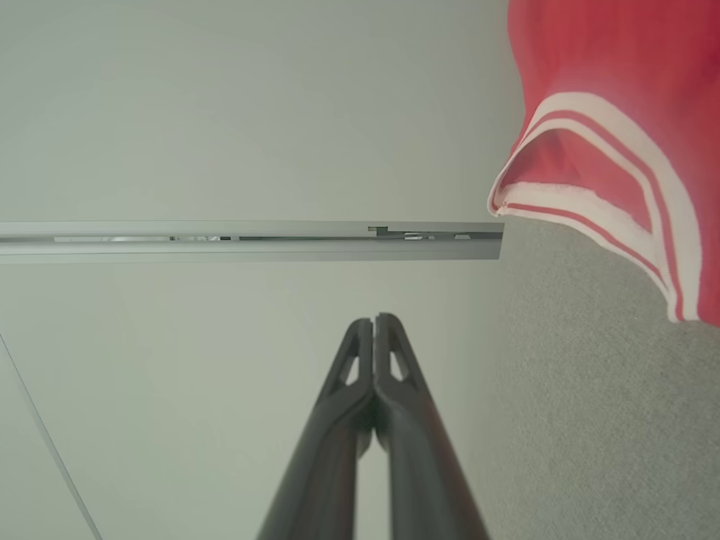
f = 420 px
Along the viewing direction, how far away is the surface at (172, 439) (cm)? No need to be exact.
About 102 cm

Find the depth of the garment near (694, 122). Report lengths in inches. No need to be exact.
About 6 in

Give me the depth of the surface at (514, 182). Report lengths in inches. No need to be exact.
About 11 in

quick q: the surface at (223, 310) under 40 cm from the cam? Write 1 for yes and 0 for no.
0

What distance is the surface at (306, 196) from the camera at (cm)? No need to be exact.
About 77 cm

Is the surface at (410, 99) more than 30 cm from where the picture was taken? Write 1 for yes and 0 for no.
1

